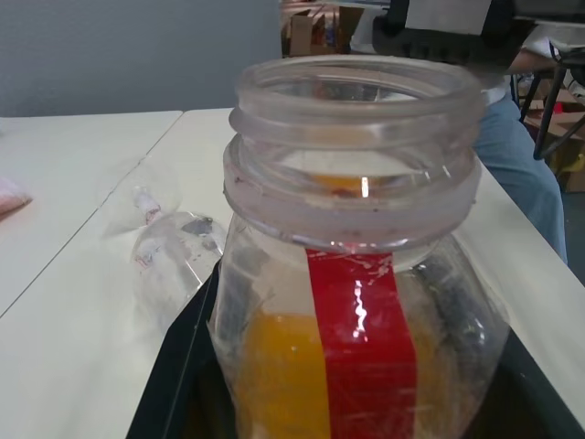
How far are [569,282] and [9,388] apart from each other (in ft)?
1.173

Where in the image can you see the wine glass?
(169, 240)

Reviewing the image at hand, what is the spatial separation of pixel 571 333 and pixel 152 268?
251mm

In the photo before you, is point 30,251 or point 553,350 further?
point 30,251

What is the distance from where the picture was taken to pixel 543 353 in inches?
7.93

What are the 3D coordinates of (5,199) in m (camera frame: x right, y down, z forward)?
(-0.282, -0.022, 0.349)

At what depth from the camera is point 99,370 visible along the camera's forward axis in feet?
0.685

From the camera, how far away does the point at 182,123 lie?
55.3 cm

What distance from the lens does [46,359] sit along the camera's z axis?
21.7cm

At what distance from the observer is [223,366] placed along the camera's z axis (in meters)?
0.066

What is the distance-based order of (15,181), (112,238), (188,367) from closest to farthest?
(188,367) < (112,238) < (15,181)

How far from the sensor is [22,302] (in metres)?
0.259

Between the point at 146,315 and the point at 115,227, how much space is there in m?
0.123

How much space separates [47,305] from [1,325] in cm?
2.8

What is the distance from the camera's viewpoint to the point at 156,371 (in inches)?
2.43

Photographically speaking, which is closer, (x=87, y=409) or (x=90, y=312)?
(x=87, y=409)

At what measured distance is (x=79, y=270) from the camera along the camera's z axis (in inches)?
11.18

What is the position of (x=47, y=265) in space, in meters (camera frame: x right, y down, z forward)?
(-0.201, 0.036, 0.292)
